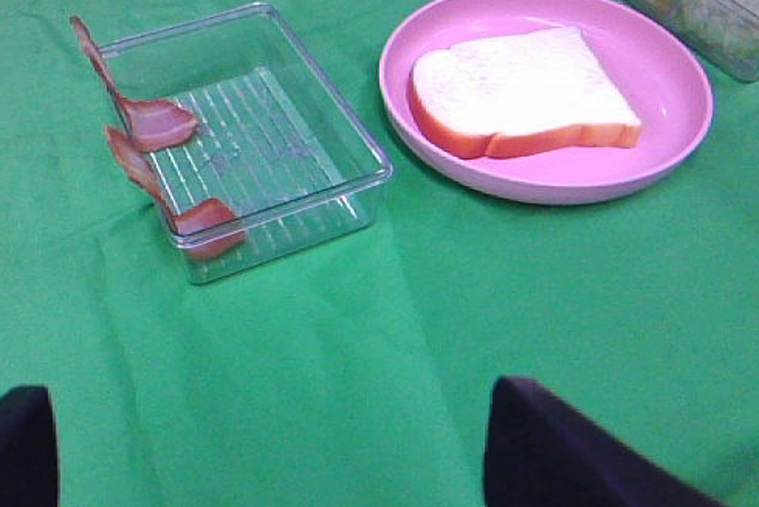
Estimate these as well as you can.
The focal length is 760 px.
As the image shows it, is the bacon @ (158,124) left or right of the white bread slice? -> Left
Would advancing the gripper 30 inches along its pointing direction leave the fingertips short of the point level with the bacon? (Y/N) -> N
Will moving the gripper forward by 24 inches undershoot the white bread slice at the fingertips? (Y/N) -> N
